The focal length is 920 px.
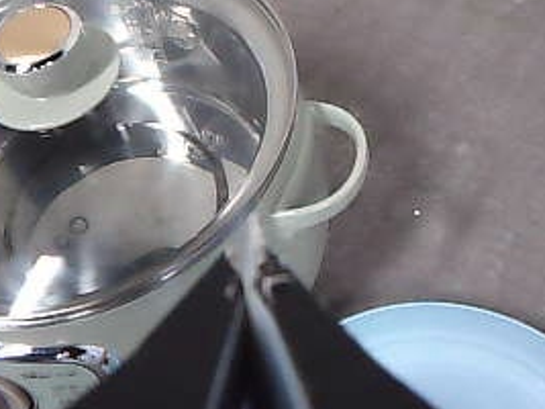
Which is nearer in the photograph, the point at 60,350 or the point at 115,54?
the point at 60,350

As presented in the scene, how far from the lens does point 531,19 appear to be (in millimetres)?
632

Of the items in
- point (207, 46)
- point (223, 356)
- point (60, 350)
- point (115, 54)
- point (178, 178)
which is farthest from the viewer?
point (178, 178)

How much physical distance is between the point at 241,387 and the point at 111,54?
344 millimetres

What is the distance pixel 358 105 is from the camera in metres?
0.614

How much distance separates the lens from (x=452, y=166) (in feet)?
1.889

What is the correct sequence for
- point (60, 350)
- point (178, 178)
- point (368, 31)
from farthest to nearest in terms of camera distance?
point (368, 31) > point (178, 178) > point (60, 350)

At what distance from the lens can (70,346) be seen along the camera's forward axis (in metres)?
0.414

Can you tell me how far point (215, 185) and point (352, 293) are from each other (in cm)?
10.4

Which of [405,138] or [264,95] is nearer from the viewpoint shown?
[264,95]

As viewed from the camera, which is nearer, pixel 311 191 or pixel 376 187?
pixel 311 191

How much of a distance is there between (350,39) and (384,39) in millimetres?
25

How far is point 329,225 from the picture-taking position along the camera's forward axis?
1.691 ft

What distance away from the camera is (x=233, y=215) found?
1.370ft

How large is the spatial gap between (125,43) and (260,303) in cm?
44.5

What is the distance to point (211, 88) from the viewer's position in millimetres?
537

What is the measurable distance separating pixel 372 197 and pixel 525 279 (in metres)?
0.102

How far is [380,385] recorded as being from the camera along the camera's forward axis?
0.094 meters

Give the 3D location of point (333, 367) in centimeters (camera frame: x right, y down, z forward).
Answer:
(0.6, 1.7, 9.7)

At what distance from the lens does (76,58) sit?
42.1cm

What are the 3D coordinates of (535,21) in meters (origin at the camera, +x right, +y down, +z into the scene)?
(0.182, -0.126, 0.630)

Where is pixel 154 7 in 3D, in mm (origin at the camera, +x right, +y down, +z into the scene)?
(-68, -114, 521)

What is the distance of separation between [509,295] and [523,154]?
97mm
